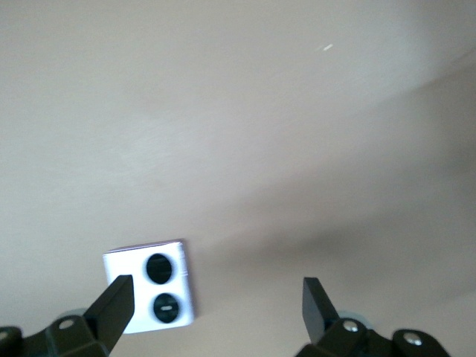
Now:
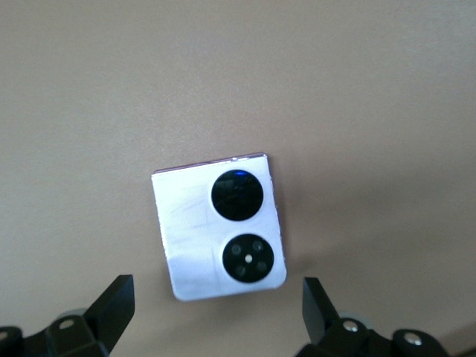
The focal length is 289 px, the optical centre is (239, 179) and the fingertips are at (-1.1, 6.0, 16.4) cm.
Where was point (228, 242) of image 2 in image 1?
[155, 298]
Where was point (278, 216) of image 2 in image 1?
[188, 281]
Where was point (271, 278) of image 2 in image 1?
[182, 320]
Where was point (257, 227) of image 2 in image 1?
[172, 289]
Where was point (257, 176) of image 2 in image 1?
[174, 257]
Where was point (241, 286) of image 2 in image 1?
[163, 325]
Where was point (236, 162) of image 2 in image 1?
[161, 247]
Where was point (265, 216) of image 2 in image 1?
[179, 282]
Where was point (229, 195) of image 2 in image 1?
[154, 270]
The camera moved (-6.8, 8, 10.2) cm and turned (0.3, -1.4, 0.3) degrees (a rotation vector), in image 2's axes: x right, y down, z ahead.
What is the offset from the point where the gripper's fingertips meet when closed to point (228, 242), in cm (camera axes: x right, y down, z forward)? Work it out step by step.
Match in image 1: (155, 298)
Lens distortion: small
Without the rotation = (155, 298) rotated by (-0.3, 1.4, -0.3) degrees = (163, 299)
Parallax in x = 163 - 228 = -65 px
Pixels from centre = 163 - 239 = -76 px
Depth = (focal length × move right - pixels from centre × move ahead) / parallax = (289 × (-6.8) - (-76) × 10.2) / (-65) = (-1965.2 - (-775.2)) / (-65) = -1190 / (-65) = 18.3 cm
Right of the camera = (x - centre x) × depth / focal length = (228 - 239) × 18.3 / 289 = -0.7 cm
Down from the camera = (y - centre y) × depth / focal length = (242 - 179) × 18.3 / 289 = 4.0 cm
From the fingertips = (right, down, depth) - fingertips = (-0.7, 4.0, 18.3) - (-1.1, 6.0, 16.4) = (0.4, -2.0, 1.9) cm
Between the fingers? no
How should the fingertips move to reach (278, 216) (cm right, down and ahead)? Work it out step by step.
Match in image 1: (188, 281)
Lens distortion: small
Without the rotation = (188, 281) rotated by (-0.3, 1.4, -0.3) degrees = (196, 283)
Parallax in x = 196 - 278 = -82 px
Pixels from centre = 196 - 239 = -43 px
Depth = (focal length × move right - pixels from centre × move ahead) / parallax = (289 × (-6.8) - (-43) × 10.2) / (-82) = (-1965.2 - (-438.6)) / (-82) = -1526.6 / (-82) = 18.6 cm
Right of the camera = (x - centre x) × depth / focal length = (278 - 239) × 18.6 / 289 = 2.5 cm
Down from the camera = (y - centre y) × depth / focal length = (216 - 179) × 18.6 / 289 = 2.4 cm
From the fingertips = (right, down, depth) - fingertips = (2.5, 2.4, 18.6) - (-1.1, 6.0, 16.4) = (3.6, -3.6, 2.2) cm
Between the fingers? no
